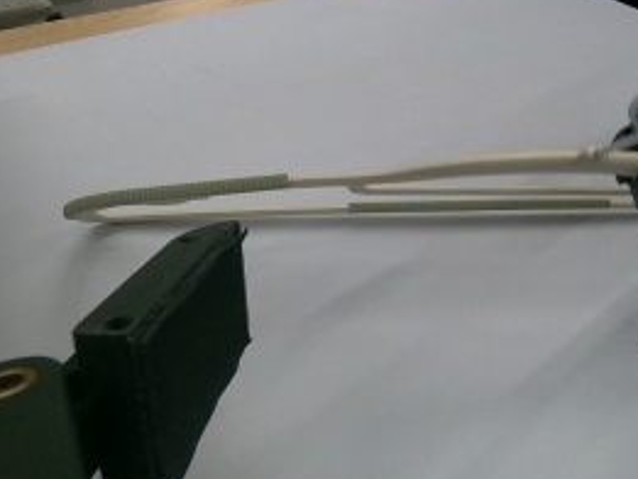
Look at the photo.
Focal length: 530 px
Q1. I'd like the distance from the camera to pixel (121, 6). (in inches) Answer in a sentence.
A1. From the viewpoint of this photo, pixel (121, 6) is 75.1in away.

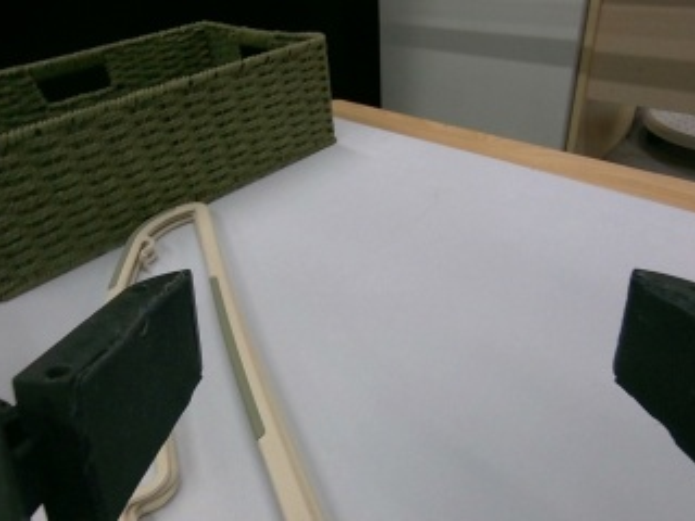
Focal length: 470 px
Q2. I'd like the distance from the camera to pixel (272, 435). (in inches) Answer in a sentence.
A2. From the viewpoint of this photo, pixel (272, 435) is 9.9in away.

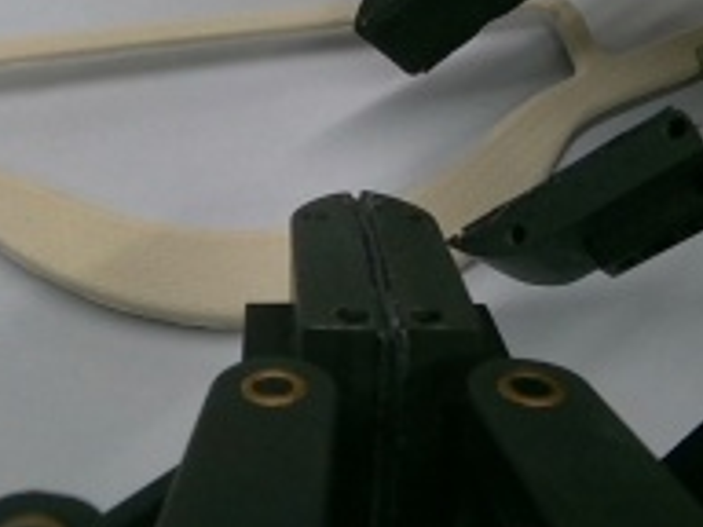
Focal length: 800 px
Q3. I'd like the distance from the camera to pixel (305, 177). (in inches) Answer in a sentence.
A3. From the viewpoint of this photo, pixel (305, 177) is 6.4in away.

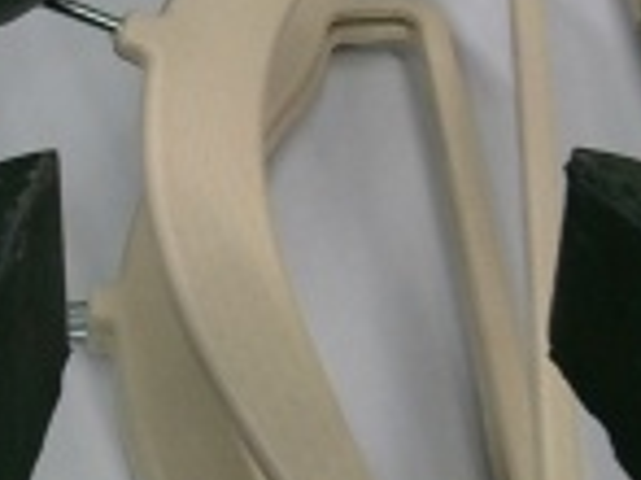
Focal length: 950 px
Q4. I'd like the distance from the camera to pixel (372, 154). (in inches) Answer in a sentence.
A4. From the viewpoint of this photo, pixel (372, 154) is 8.0in away.

